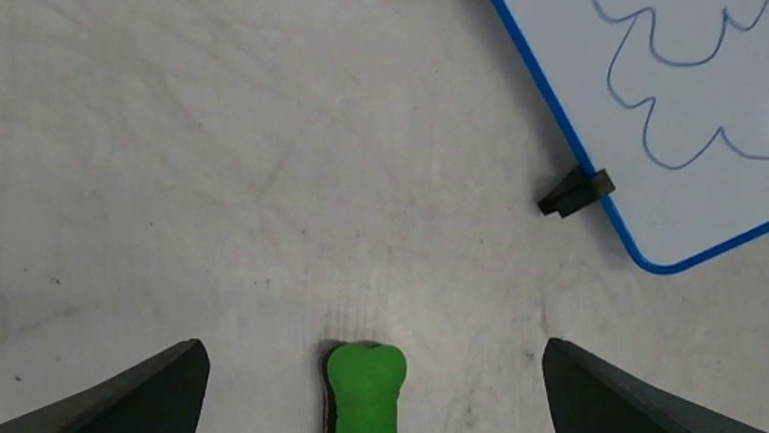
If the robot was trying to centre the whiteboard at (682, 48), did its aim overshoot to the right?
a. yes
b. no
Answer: b
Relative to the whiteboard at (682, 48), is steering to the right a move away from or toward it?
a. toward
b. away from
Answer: a
